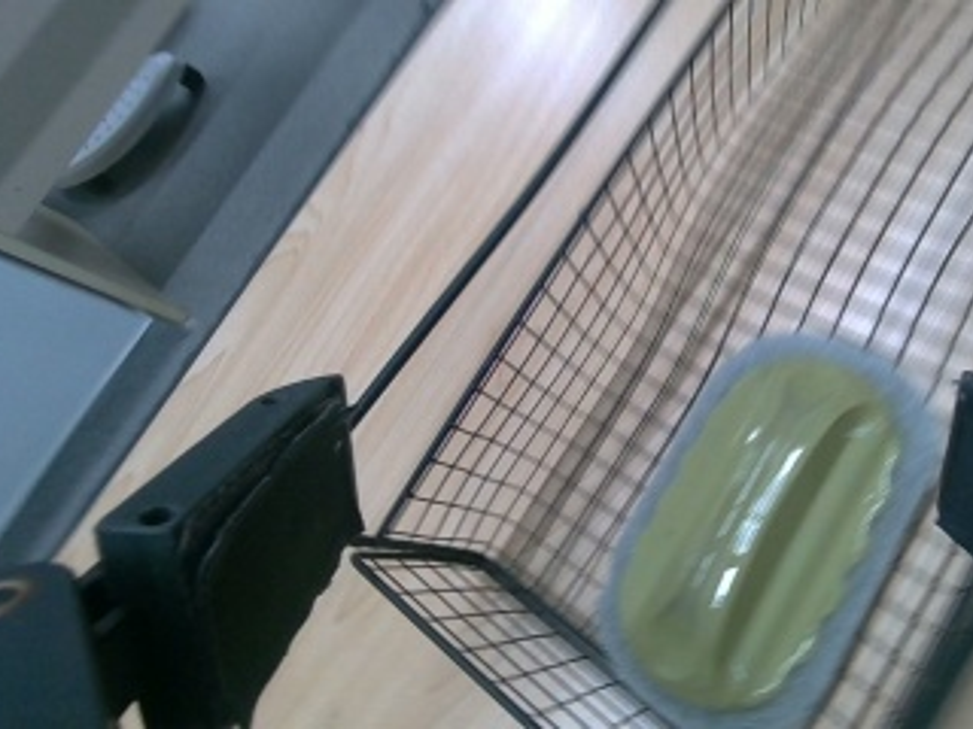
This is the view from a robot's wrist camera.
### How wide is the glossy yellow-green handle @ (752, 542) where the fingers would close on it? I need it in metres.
0.059 metres

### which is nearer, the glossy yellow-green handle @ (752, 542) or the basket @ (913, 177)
the glossy yellow-green handle

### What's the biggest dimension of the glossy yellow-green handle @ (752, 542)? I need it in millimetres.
116 millimetres

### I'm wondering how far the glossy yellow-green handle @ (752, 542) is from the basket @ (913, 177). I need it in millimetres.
162 millimetres

